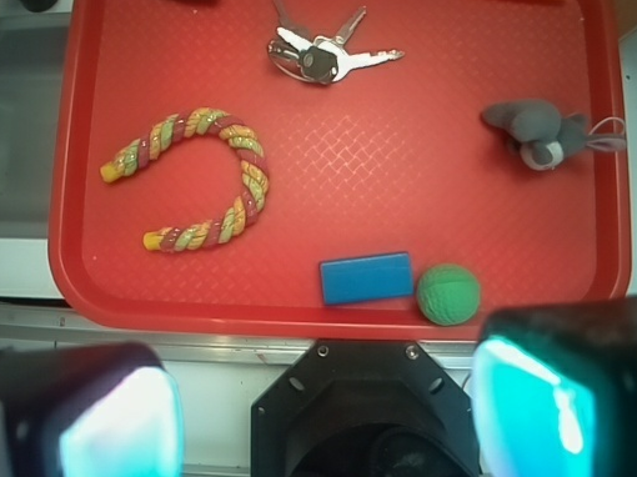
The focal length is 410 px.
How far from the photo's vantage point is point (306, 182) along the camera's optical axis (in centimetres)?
30.0

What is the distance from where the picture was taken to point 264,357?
0.303 meters

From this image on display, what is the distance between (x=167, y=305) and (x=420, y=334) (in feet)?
0.586

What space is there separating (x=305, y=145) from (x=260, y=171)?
3.8 centimetres

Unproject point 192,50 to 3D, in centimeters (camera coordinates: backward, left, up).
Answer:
(-30.5, 9.5, 14.2)

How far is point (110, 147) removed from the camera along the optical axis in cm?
30.4

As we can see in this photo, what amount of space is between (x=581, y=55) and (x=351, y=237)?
231mm

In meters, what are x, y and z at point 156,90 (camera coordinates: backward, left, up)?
(-0.305, 0.122, 0.111)

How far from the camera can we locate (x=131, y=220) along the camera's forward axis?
0.301 meters

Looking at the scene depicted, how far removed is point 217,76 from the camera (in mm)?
304

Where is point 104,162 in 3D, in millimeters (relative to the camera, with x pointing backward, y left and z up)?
(-303, 160, 56)

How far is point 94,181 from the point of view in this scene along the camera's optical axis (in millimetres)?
303

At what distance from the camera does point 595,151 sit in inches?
11.72

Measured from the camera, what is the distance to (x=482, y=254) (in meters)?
0.296

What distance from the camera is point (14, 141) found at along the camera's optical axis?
31.6cm

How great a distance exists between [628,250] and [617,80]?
0.414 feet

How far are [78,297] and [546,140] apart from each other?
345mm

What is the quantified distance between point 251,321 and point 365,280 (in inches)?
3.26
